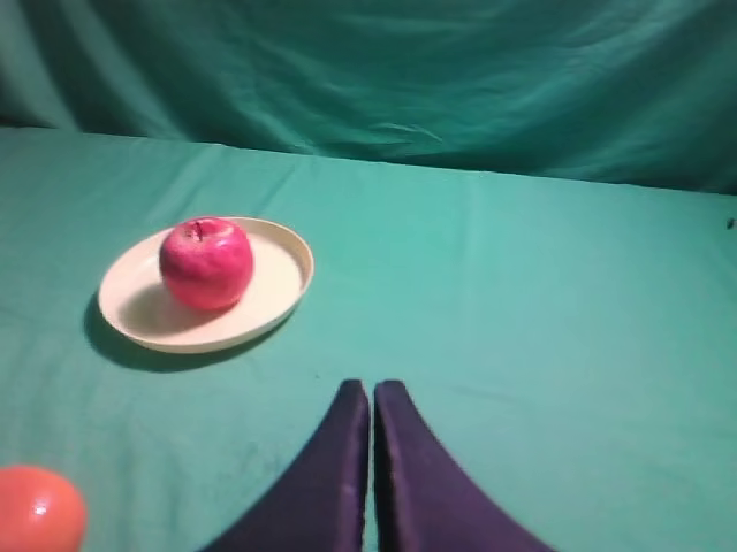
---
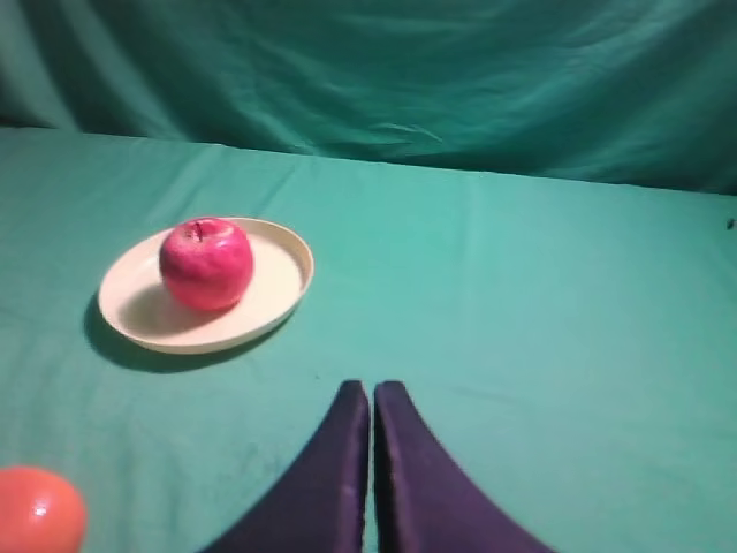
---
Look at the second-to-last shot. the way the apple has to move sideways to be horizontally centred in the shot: right.
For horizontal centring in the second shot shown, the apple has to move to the right.
